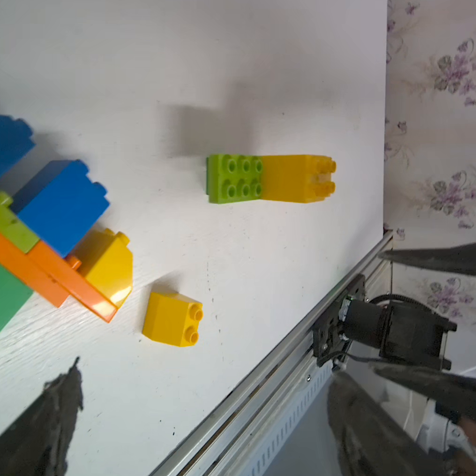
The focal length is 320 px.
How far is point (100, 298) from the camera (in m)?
0.18
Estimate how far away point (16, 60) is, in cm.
17.0
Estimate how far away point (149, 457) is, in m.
0.26
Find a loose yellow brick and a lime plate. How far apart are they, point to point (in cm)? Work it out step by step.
Loose yellow brick: pixel (173, 318), depth ~ 24.0 cm
Lime plate: pixel (234, 176), depth ~ 22.0 cm
Difference across the image ~ 10.9 cm
Depth difference = 24.0 - 22.0 = 2.0 cm
Total distance = sqrt(difference across the image**2 + depth difference**2) = sqrt(10.9**2 + 2.0**2) = 11.1 cm
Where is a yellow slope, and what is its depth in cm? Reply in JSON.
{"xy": [107, 268], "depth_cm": 18.5}
